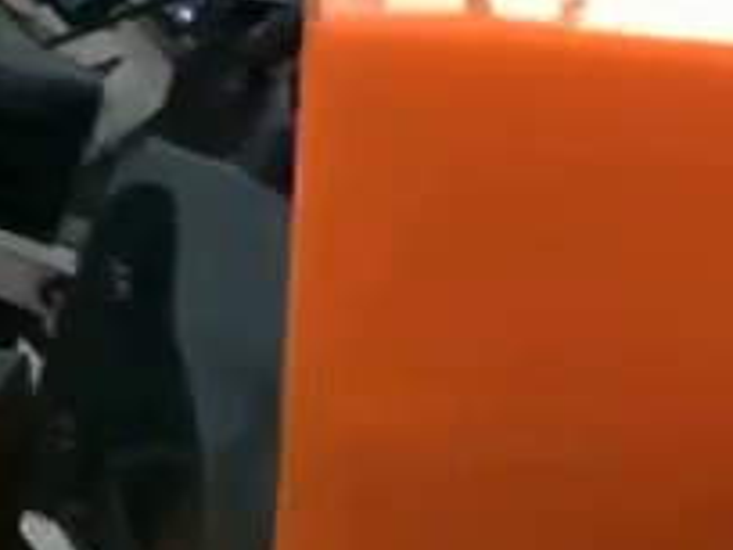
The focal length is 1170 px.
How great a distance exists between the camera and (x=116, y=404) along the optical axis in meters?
0.159

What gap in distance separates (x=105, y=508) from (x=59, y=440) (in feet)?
0.053

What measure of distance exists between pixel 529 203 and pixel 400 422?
0.79 inches

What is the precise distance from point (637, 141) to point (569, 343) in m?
0.016

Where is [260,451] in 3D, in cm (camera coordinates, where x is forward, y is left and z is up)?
(13.2, 1.2, -1.9)

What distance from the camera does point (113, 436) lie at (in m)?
0.159

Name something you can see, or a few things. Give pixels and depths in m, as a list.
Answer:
- orange block [569,361]: 0.089 m

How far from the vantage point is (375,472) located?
0.306 feet

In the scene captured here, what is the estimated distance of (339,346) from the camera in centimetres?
8.9

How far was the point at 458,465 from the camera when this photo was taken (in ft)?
0.306

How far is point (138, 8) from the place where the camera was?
127.5cm

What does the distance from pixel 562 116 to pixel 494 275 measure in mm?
13

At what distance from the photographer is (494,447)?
0.093 metres

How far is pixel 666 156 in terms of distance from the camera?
82 millimetres

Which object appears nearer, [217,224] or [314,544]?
[314,544]

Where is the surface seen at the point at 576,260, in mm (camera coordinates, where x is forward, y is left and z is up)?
(86, -15, 1)
